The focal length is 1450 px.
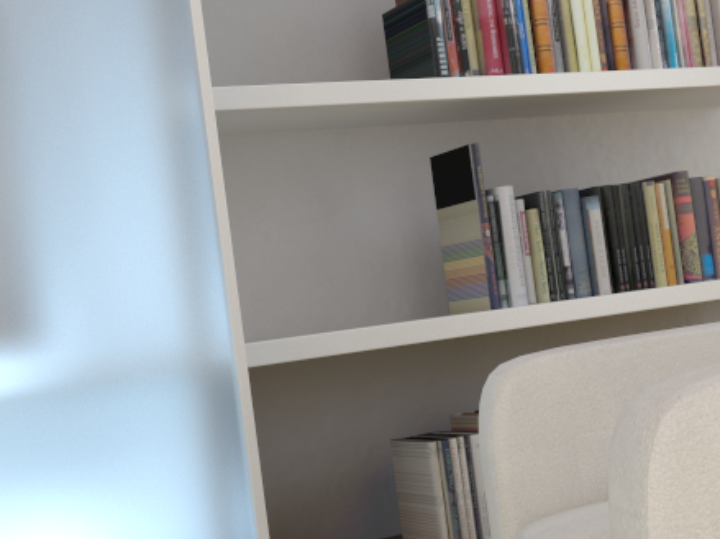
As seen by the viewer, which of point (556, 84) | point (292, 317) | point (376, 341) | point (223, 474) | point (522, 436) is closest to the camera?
point (522, 436)

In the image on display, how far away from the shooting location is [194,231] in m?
2.39

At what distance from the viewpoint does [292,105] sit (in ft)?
8.91

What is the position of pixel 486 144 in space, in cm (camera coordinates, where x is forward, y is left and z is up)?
(339, -29, 29)

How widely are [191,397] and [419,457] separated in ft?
2.20

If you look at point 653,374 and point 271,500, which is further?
point 271,500

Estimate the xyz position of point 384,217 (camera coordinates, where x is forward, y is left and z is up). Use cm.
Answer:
(327, -6, 12)

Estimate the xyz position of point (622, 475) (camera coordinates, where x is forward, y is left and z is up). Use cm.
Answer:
(112, -20, -16)

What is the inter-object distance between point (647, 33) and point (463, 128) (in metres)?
0.49

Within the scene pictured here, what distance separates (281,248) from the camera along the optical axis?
125 inches

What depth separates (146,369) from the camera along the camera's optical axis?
2.34m

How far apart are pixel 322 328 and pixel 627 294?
674mm

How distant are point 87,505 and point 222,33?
1.23 m

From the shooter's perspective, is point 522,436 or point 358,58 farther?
point 358,58

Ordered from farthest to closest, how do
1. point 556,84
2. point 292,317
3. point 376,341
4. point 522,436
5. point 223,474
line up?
point 292,317 → point 556,84 → point 376,341 → point 223,474 → point 522,436

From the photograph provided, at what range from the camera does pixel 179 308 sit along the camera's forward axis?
7.79 ft

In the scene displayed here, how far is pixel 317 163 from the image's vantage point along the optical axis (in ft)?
10.6

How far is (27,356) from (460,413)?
1.08 metres

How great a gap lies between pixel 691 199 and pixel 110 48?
4.46 ft

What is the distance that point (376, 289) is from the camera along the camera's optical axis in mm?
3253

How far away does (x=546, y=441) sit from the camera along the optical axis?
184cm

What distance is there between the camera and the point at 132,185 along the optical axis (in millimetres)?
2361
